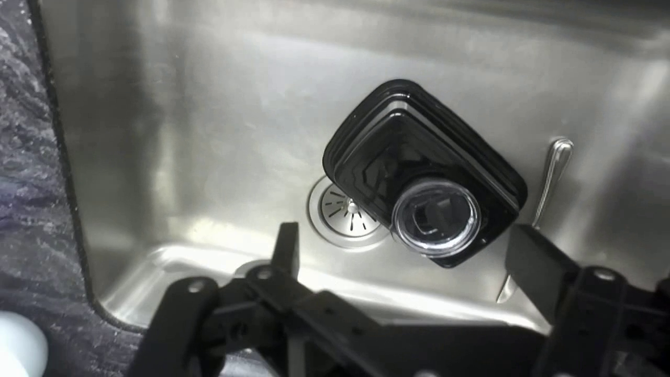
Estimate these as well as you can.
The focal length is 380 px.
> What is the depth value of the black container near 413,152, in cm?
38.7 cm
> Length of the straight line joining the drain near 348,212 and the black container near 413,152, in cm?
13.3 cm
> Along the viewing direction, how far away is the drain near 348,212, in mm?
484 mm
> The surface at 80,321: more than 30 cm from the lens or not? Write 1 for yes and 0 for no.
1
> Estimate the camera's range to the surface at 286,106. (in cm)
43.3 cm
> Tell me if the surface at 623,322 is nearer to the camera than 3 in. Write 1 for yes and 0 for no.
0
